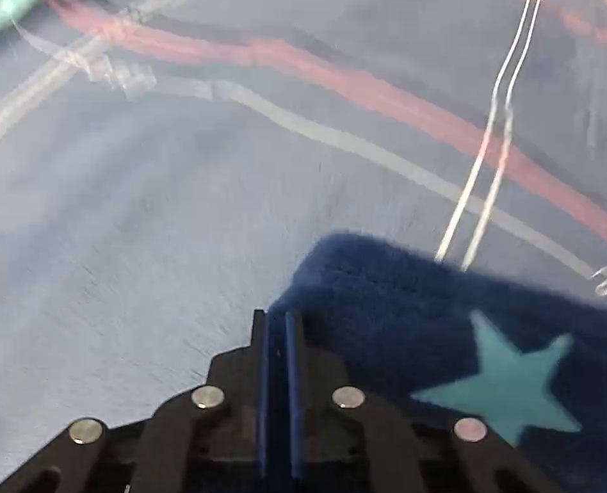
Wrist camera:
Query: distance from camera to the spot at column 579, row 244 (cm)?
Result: I'd say 17.6 cm.
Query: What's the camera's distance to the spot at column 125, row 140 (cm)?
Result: The camera is 19.5 cm from the spot at column 125, row 140.
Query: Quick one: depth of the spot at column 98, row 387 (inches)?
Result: I'd say 5.2 in.
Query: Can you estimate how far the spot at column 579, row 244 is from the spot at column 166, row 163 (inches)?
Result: Around 8.7 in.
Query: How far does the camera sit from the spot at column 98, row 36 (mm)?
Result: It's 262 mm away.
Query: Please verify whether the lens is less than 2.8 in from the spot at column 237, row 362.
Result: nope
